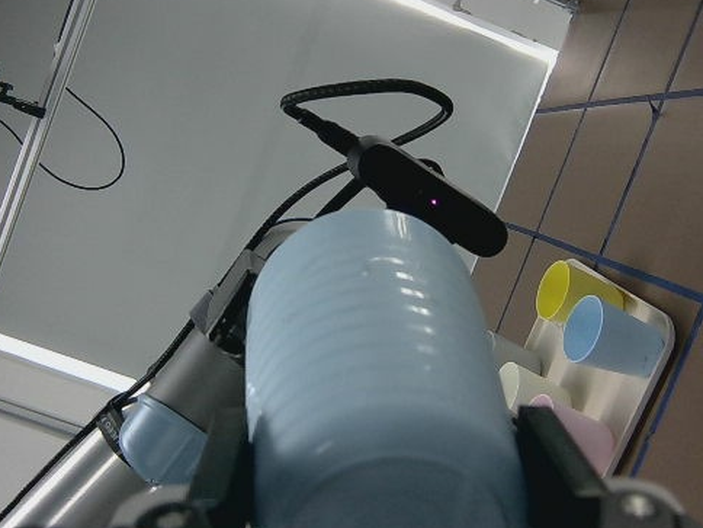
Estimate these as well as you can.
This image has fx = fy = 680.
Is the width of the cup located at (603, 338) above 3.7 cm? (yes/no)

Yes

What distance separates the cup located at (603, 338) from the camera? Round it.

70 cm

